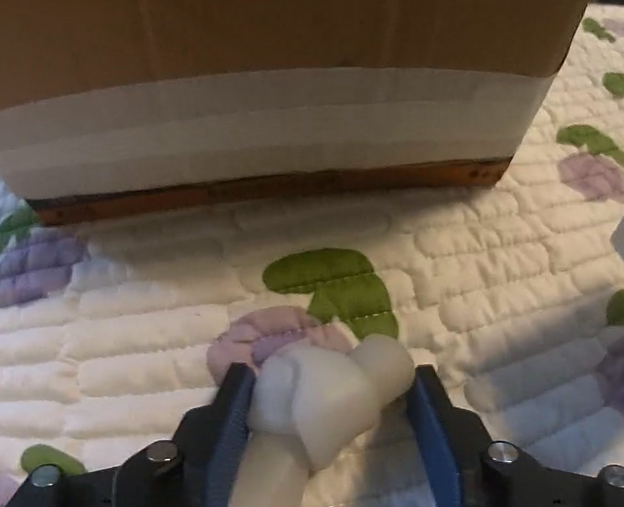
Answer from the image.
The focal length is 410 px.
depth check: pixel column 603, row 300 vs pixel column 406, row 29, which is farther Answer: pixel column 603, row 300
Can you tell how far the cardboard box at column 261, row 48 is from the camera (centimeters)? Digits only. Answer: 9.7
